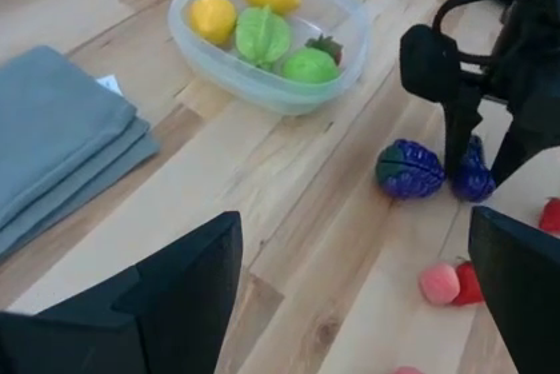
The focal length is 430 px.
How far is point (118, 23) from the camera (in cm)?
39.6
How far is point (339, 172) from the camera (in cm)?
37.5
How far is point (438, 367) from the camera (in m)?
0.304
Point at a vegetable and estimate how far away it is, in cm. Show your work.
Pixel: (263, 32)
Endpoints: (240, 15), (281, 56)
Size in the image = sqrt((281 - 240)^2 + (56 - 15)^2) = 58 px
Physical size: about 5.4 cm
Depth = focal length * physical size / size in the image = 430 * 5.4 / 58 = 40.0 cm
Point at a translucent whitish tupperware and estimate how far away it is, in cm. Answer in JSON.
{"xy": [263, 87], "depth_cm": 34.9}
